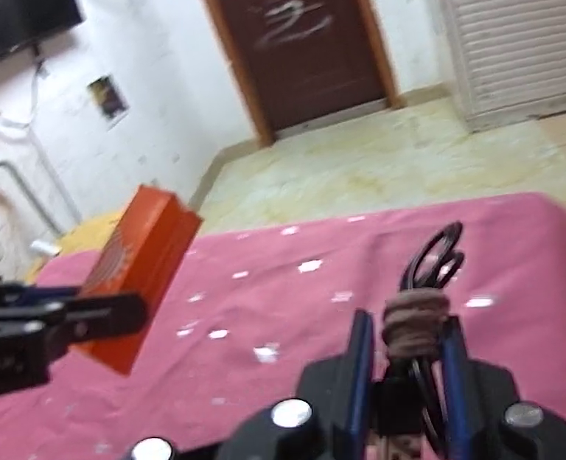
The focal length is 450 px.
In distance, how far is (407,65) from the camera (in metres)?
2.432

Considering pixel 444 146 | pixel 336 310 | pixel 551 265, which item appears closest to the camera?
pixel 551 265

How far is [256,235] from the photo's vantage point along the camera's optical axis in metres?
0.382

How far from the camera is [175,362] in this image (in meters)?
0.294

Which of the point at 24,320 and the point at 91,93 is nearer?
the point at 24,320

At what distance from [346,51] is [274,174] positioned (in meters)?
0.833

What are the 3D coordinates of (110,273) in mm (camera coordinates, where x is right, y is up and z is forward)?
(-84, -21, 208)

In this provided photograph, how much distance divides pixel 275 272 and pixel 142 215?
0.130m

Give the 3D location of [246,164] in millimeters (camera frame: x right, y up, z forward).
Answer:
(-227, 391, 2721)

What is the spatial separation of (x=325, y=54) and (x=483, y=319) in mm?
2544

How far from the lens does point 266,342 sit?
0.273 metres

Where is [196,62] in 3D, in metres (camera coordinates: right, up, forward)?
(-0.567, 0.993, 2.605)

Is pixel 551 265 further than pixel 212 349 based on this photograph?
No

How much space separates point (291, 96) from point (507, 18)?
1.394m

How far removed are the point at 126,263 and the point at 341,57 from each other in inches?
100.44

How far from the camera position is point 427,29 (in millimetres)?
2269

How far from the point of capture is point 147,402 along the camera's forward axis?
0.898 feet

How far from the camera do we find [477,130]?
195.7cm

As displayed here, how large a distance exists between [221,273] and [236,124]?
2.558 m

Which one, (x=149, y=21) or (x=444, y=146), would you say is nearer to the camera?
(x=444, y=146)

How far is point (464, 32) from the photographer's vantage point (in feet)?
5.583

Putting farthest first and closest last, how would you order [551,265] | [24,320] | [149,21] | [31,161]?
[149,21] > [31,161] > [551,265] > [24,320]

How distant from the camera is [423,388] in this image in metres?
0.099
